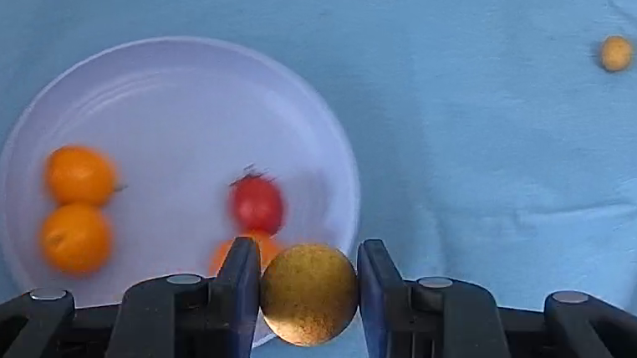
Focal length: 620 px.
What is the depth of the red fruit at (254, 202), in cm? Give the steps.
Actual span ≈ 2.9 cm
Endpoints: (229, 199), (284, 207)
Span in pixels = √((284 − 229)² + (207 − 199)²) = 56 px
Depth = focal length × actual span ÷ span in pixels = 620 × 2.9 ÷ 56 = 32.1 cm
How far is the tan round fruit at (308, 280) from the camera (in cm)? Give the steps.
Actual span ≈ 2.2 cm
Endpoints: (308, 244), (308, 345)
Span in pixels = 345 − 244 = 101 px
Depth = focal length × actual span ÷ span in pixels = 620 × 2.2 ÷ 101 = 13.5 cm
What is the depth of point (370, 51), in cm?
41.8
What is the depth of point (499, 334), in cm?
8.3
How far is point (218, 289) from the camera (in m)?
0.11
